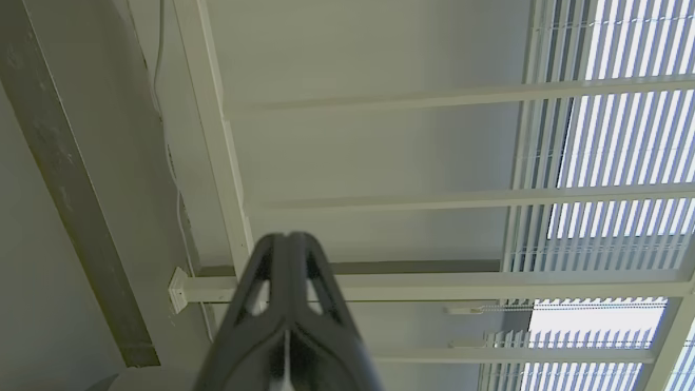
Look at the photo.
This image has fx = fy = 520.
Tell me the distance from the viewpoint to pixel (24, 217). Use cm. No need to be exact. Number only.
67
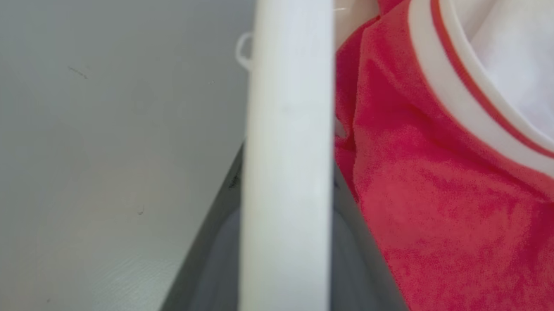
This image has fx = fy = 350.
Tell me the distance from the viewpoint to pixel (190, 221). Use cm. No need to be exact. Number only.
34
